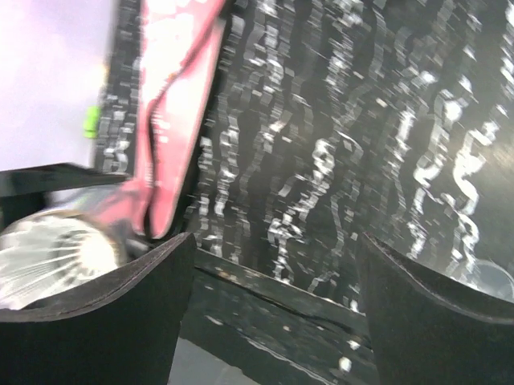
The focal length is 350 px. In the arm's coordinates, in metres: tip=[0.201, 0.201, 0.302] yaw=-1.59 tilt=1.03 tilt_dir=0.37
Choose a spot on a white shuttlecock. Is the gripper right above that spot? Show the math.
White shuttlecock: pixel (59, 252)
Going straight down, the gripper lands at: (415, 226)
Offset right in the picture ≈ -0.132 m
Offset up in the picture ≈ -0.011 m
Picture right, in the arm's axes = (cos(yaw), sin(yaw)) = (cos(-1.59), sin(-1.59)) = (-0.019, -1.000)
Picture up, in the arm's axes = (-sin(yaw), cos(yaw)) = (1.000, -0.019)
Move = offset right × picture right + offset up × picture up = -0.132 × (-0.019, -1.000) + (-0.011) × (1.000, -0.019) = (-0.008, 0.132) m
Target = tip + move = (0.201, 0.201) + (-0.008, 0.132) = (0.193, 0.333) m
Length of the move = √((-0.008)² + 0.132²) = 0.132 m
Lined up (within 0.02 m)? 0.132 ≥ 0.02, so no
